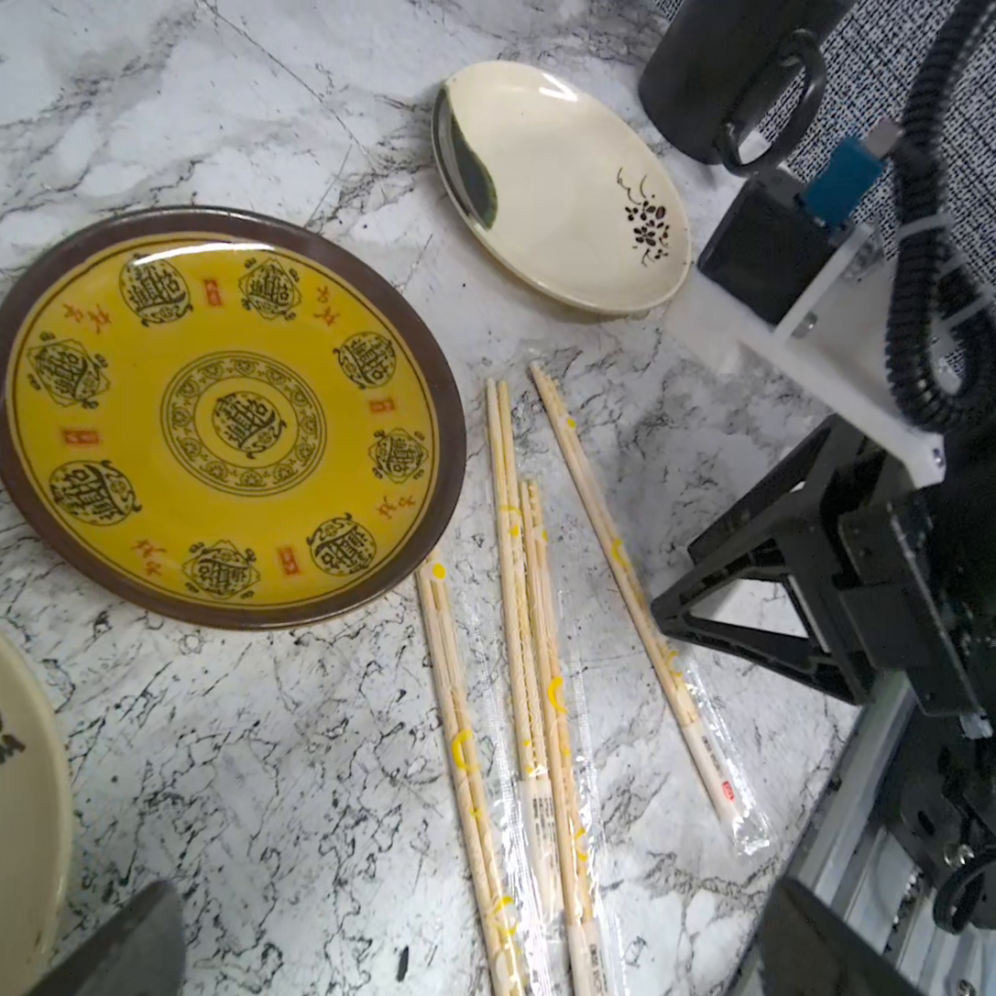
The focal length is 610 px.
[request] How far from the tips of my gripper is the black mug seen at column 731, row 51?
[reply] Around 433 mm.
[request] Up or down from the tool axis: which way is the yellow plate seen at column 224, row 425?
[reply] Up.
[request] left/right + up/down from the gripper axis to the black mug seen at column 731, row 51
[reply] 152 mm right / 171 mm up.
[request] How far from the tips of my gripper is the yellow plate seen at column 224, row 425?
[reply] Around 166 mm.
